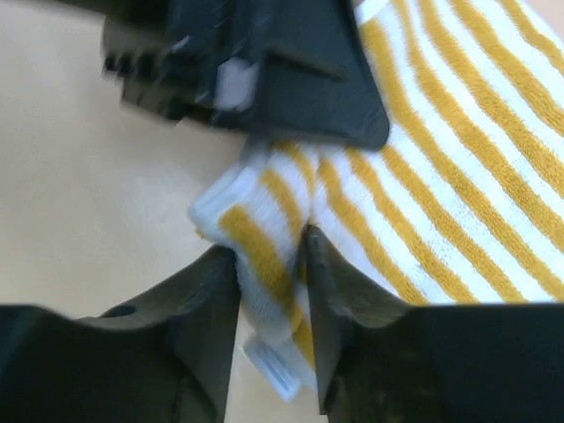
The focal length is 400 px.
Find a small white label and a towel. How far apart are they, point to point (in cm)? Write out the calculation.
Small white label: pixel (272, 365), depth ≈ 17.5 cm
Towel: pixel (478, 208), depth ≈ 17.2 cm
Difference in the image plane ≈ 11.5 cm
Depth difference = 17.5 − 17.2 = 0.3 cm
Straight-line distance = √(difference in the image plane² + depth difference²) = √(11.5² + 0.3²) = 11.5 cm
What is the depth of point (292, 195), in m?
0.144
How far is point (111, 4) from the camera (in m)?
0.093
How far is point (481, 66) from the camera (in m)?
0.177
